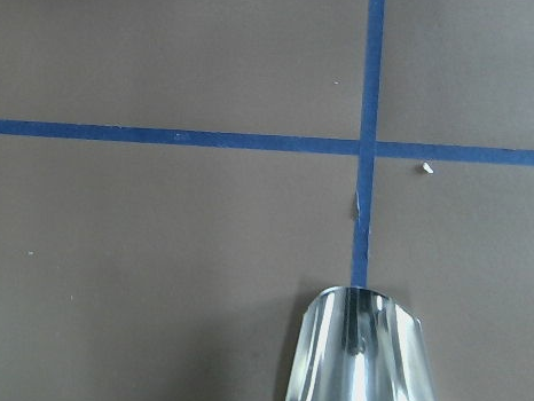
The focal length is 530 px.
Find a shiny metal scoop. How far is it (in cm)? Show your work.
Pixel: (361, 380)
Edges: (293, 359), (426, 359)
Size in pixels = 426 - 293 = 133 px
True size: about 8.0 cm
Depth = focal length * true size / size in pixels = 530 * 8.0 / 133 = 31.9 cm
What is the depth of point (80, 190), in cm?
35.0
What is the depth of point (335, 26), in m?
0.344
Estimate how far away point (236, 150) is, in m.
0.345
